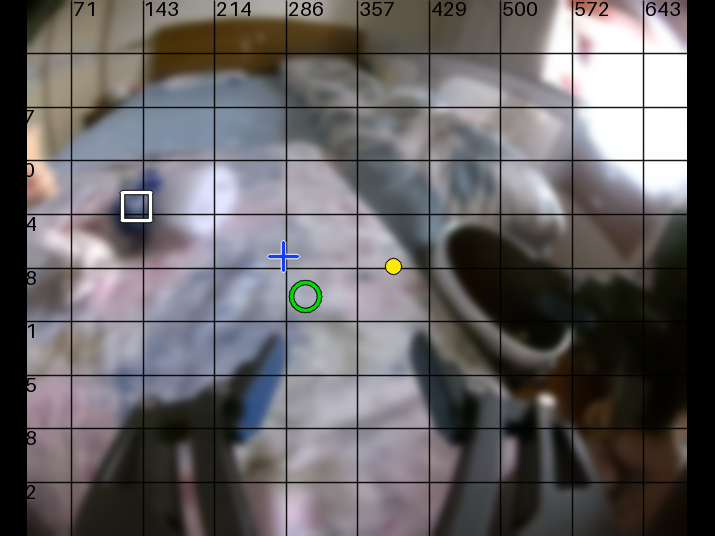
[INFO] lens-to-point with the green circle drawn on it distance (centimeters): 20
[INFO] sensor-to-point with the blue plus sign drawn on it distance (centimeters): 22
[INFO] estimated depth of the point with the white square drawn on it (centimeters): 17
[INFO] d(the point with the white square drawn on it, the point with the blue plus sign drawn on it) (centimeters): 15
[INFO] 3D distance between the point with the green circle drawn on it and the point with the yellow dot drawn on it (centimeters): 9
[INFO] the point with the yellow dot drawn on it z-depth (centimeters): 24
